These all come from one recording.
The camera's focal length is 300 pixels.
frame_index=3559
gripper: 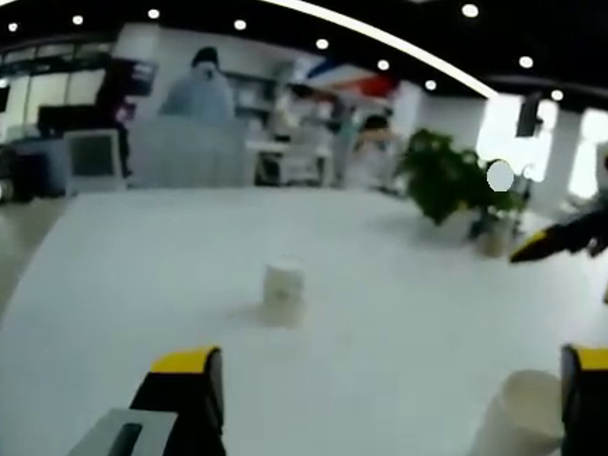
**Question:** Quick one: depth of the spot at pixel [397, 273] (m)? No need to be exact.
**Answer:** ~0.57 metres

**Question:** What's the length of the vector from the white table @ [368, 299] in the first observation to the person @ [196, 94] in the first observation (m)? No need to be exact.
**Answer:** ~2.14 metres

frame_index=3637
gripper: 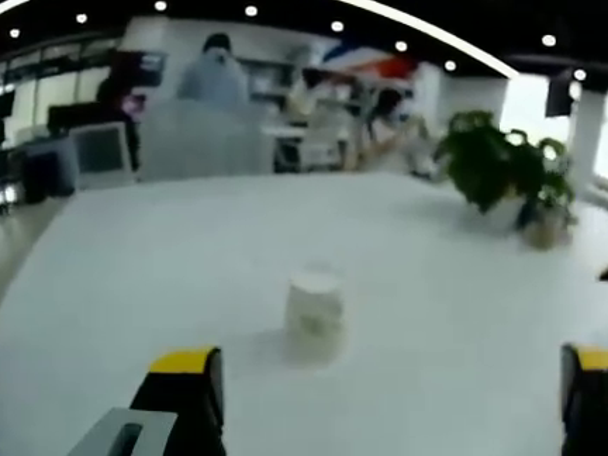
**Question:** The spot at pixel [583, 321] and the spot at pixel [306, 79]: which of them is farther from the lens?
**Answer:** the spot at pixel [306, 79]

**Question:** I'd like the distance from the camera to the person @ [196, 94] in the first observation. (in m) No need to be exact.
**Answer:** ~2.03 metres

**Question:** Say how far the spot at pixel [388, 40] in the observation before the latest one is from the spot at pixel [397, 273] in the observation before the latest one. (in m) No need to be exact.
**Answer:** ~4.14 metres

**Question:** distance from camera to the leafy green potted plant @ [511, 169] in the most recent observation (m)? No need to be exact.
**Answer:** ~0.54 metres

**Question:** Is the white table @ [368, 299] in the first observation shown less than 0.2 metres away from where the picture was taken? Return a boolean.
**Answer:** false

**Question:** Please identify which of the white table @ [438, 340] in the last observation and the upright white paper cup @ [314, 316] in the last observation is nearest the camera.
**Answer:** the upright white paper cup

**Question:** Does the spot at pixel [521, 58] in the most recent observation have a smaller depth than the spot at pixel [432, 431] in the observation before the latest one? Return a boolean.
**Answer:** false

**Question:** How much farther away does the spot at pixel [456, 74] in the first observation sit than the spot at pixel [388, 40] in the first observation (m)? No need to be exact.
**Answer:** ~0.74 metres

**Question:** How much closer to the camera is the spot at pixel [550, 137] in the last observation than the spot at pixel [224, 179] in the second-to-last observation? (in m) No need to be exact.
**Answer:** 0.61 metres

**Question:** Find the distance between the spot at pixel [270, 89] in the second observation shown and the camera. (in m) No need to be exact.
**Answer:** ~4.58 metres

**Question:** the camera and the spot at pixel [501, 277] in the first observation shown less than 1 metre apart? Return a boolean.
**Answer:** true

